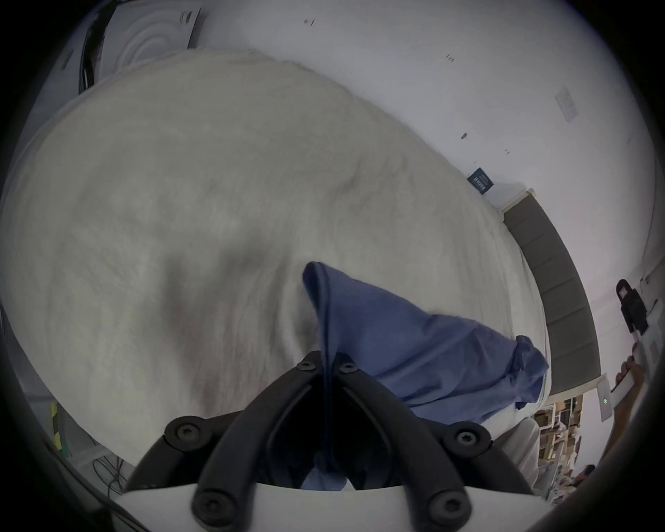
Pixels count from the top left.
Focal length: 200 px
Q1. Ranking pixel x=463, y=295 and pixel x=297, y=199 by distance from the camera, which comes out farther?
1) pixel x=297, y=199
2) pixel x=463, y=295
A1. 2) pixel x=463, y=295

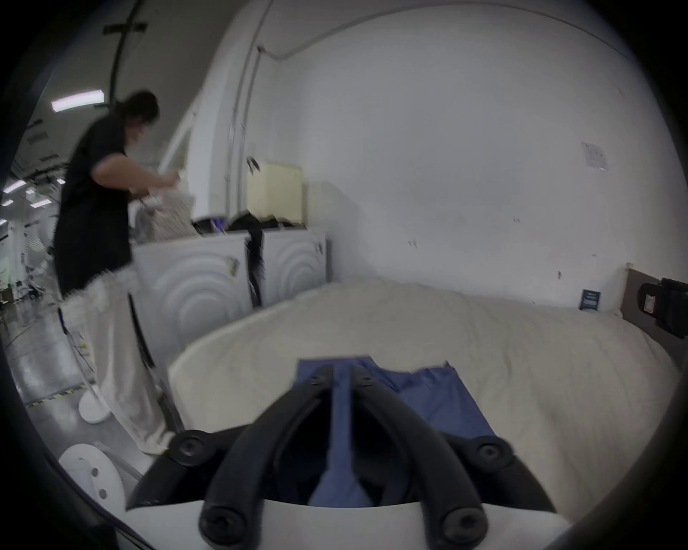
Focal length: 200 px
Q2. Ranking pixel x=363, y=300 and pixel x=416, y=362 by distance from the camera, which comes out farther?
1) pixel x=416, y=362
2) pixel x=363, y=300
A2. 2) pixel x=363, y=300

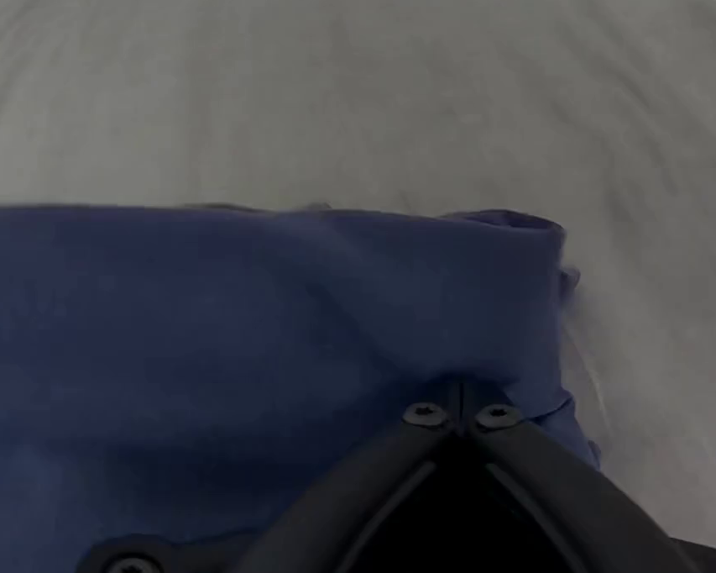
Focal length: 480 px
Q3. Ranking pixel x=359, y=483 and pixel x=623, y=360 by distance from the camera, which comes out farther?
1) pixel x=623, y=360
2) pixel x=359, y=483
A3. 1) pixel x=623, y=360

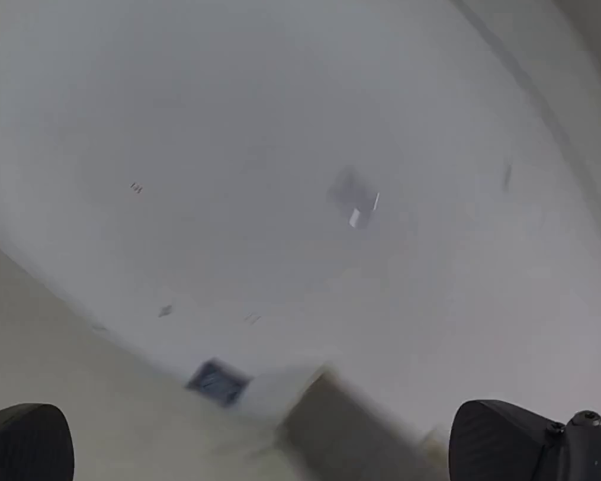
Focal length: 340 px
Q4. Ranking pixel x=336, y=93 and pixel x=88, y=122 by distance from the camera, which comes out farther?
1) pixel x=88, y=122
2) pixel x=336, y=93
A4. 2) pixel x=336, y=93

